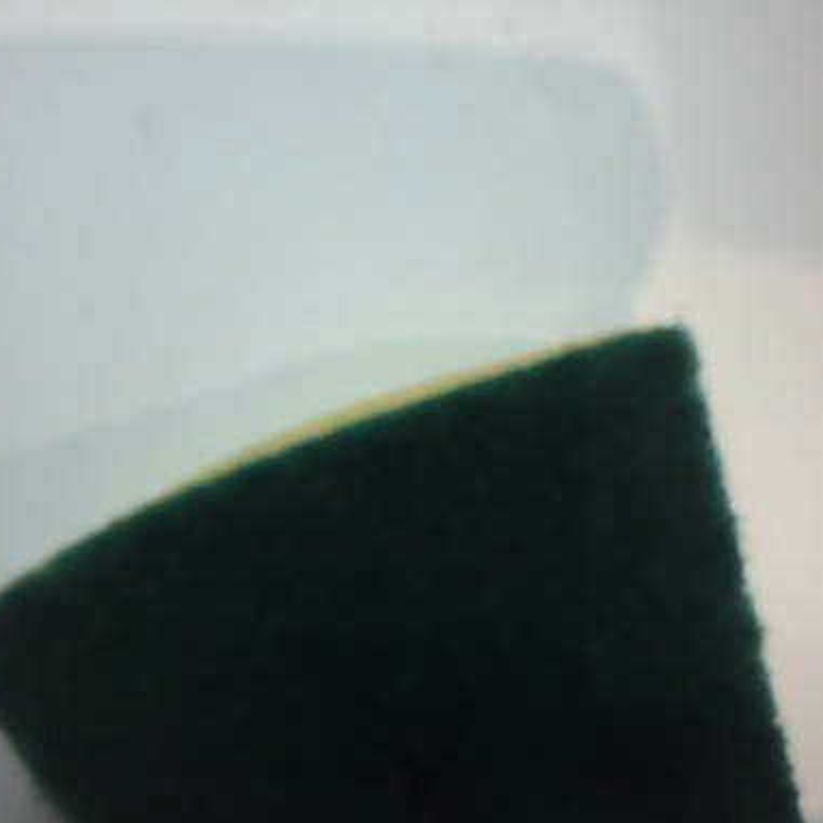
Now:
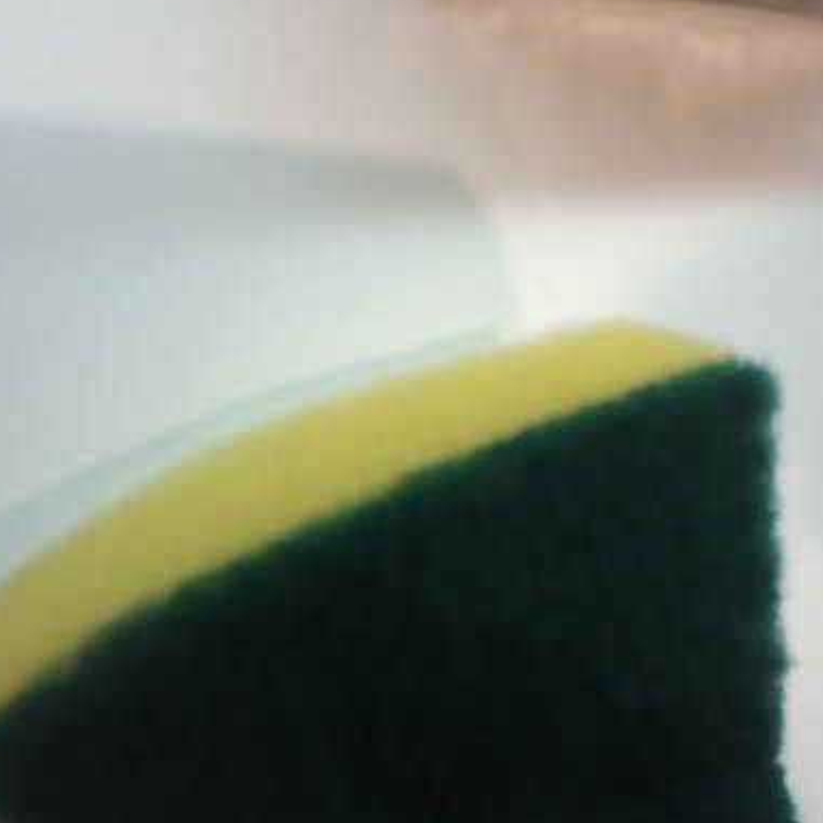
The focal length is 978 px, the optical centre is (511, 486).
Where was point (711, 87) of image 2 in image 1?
out of view
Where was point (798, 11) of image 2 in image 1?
out of view
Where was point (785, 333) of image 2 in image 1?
out of view
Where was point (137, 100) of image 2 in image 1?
out of view
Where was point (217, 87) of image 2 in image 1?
out of view
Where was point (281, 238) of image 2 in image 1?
out of view
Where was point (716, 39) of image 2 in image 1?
out of view
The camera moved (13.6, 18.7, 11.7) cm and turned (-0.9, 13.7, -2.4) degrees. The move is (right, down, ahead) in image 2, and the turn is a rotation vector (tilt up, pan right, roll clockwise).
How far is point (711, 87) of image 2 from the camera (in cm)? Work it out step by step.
Match in image 1: out of view, so can't triangulate
Estimated depth ≈ 12.2 cm
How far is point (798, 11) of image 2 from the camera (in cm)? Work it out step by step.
Match in image 1: out of view, so can't triangulate
Estimated depth ≈ 13.0 cm
